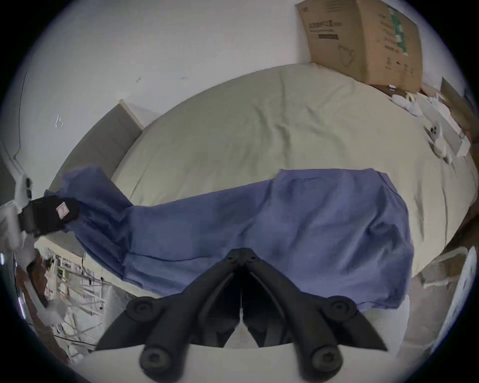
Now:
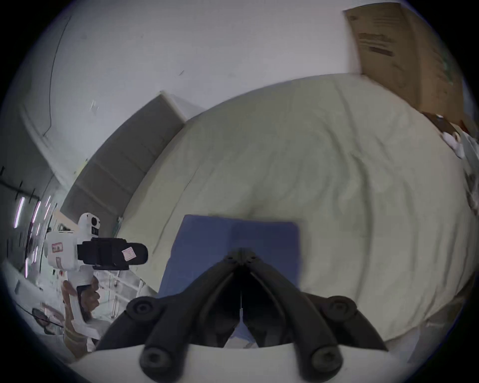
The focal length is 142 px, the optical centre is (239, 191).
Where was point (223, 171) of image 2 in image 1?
[166, 163]
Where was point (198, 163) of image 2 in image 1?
[149, 161]
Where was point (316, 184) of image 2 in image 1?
[238, 155]
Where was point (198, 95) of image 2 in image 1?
[154, 101]
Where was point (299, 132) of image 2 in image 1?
[231, 117]
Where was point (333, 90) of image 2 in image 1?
[274, 78]
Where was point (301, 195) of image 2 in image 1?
[224, 167]
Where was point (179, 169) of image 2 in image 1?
[133, 170]
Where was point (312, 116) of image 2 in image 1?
[247, 102]
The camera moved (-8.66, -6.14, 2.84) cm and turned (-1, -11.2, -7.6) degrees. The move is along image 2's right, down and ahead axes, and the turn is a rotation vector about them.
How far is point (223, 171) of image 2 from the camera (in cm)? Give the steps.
Match in image 1: (166, 163)
Lens distortion: too large to triangulate
Depth ≈ 40.0 cm
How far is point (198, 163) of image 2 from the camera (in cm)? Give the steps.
Match in image 1: (149, 161)
Lens distortion: too large to triangulate
Depth ≈ 49.8 cm
